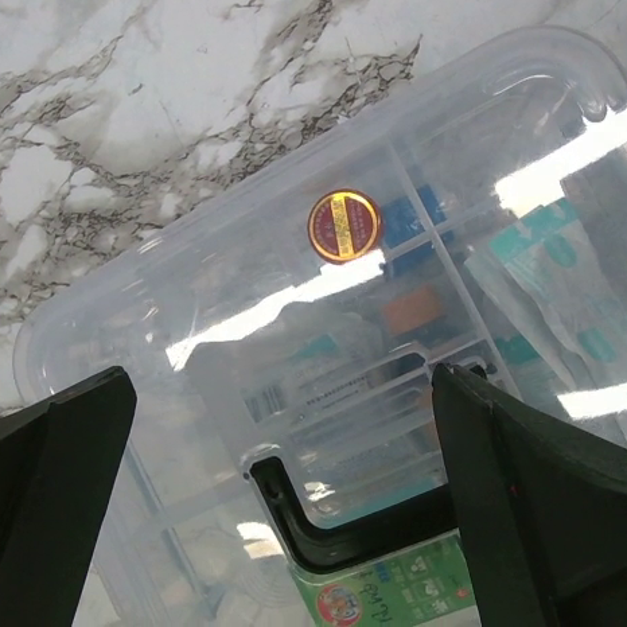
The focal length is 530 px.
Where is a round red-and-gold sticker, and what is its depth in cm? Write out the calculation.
Location: (346, 217)
Endpoints: (310, 236), (379, 213)
Size in the image = √((379 − 310)² + (236 − 213)²) = 73 px
True size ≈ 2.2 cm
Depth = focal length × true size ÷ size in the image = 530 × 2.2 ÷ 73 = 16.0 cm
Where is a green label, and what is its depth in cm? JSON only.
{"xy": [420, 583], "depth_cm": 16.4}
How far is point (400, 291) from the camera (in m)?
0.158
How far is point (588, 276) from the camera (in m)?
0.149
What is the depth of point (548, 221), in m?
0.150
